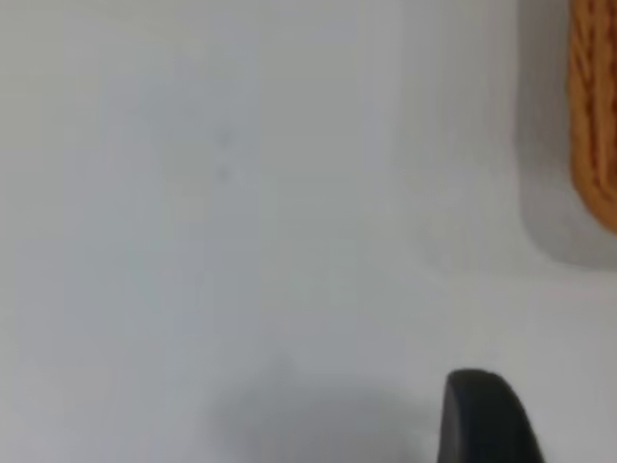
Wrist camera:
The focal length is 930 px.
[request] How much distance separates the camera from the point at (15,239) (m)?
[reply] 0.535
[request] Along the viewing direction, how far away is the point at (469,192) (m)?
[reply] 0.517
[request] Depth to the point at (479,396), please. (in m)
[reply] 0.115
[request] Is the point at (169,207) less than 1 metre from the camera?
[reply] yes
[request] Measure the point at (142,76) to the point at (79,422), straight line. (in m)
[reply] 0.201
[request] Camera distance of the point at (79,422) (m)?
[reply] 0.516
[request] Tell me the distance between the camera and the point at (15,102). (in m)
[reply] 0.548
